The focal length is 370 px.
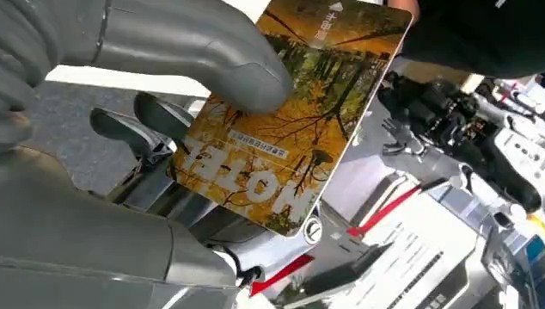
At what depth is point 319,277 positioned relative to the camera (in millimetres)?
1414

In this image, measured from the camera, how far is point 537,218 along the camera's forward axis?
1.806 meters

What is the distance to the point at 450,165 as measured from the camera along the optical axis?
191.5 centimetres

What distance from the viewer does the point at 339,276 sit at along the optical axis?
4.408ft

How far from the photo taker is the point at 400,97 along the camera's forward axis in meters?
2.213

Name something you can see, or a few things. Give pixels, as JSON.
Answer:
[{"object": "card", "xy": [302, 110]}]
